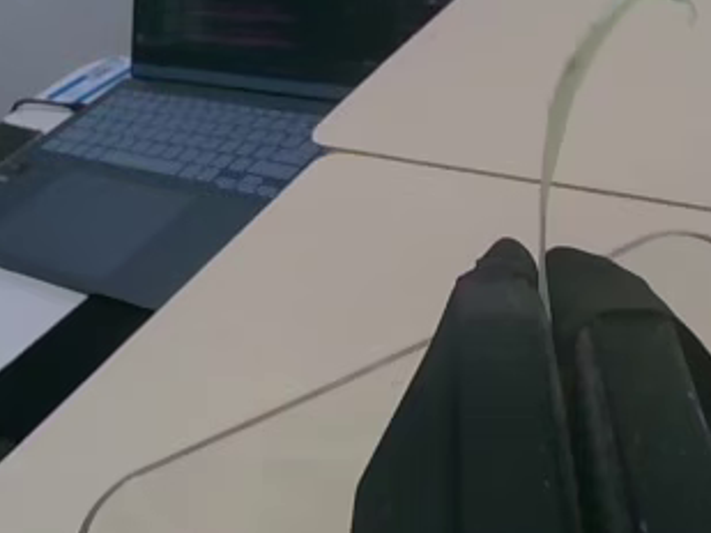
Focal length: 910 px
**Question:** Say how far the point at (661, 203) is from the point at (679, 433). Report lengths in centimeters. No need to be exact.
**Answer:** around 25cm

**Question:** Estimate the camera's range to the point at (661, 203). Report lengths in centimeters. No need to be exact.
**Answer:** around 30cm

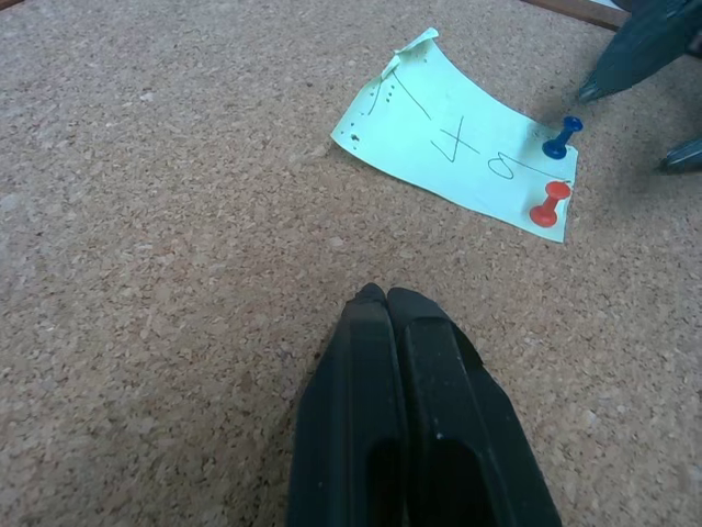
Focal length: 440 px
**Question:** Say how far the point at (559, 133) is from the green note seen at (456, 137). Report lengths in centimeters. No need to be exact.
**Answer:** around 3cm

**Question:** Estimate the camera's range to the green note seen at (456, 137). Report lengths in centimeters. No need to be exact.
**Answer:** around 15cm

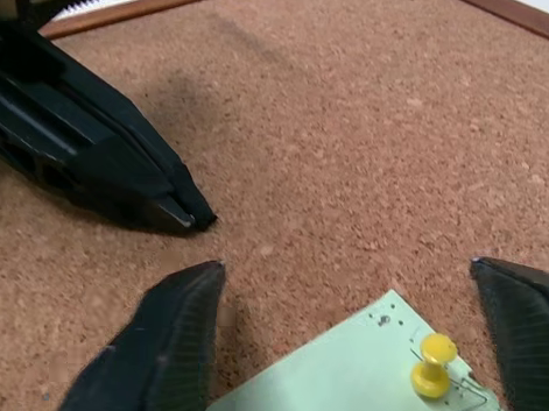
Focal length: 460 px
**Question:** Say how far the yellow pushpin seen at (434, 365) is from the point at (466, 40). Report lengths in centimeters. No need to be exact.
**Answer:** around 17cm

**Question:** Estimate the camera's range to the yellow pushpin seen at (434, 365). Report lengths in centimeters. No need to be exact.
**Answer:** around 9cm

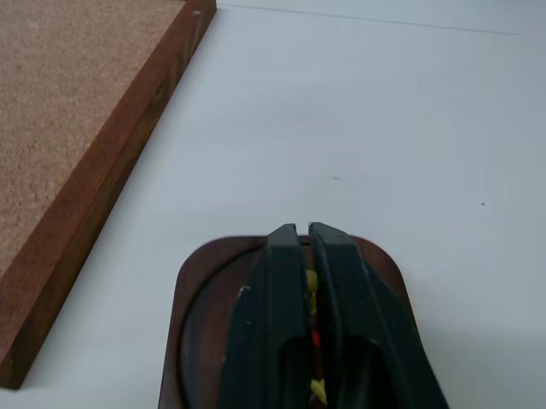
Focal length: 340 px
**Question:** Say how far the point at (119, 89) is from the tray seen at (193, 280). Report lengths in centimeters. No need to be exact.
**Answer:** around 14cm

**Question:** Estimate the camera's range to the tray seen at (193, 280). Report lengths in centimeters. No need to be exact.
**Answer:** around 12cm

